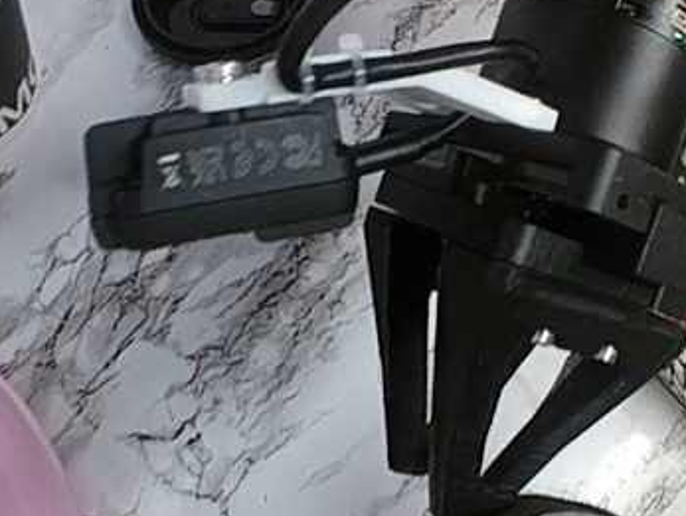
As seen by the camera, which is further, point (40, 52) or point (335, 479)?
point (40, 52)

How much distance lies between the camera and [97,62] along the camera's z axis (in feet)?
1.017

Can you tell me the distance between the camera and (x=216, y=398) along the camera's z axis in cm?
26.5

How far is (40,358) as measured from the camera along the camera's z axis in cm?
26.0

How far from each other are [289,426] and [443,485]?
0.117m

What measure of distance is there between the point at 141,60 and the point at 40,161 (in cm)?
7.0

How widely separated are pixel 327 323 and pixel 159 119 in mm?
177

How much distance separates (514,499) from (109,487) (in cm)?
16.4

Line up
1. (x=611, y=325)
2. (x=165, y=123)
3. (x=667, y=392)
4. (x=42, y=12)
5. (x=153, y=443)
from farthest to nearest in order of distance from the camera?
(x=42, y=12) > (x=667, y=392) > (x=153, y=443) > (x=611, y=325) > (x=165, y=123)

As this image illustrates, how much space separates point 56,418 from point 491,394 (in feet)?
0.620

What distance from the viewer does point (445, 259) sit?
0.144m

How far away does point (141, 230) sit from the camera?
0.384 ft

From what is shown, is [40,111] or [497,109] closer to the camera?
[497,109]

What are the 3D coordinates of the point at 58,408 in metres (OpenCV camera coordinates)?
(-0.118, 0.060, 0.254)

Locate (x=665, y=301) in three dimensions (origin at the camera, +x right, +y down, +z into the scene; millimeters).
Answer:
(74, 9, 141)

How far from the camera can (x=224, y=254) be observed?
0.286 meters

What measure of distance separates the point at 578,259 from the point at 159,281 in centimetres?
19.3

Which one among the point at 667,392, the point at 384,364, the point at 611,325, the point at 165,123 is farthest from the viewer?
the point at 667,392

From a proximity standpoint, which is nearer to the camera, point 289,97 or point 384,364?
point 289,97

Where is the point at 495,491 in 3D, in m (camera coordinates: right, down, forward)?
(0.040, 0.061, 0.165)

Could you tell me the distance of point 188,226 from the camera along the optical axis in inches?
4.73

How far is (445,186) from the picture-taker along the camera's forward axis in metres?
0.153

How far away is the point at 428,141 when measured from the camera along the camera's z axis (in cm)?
14.0
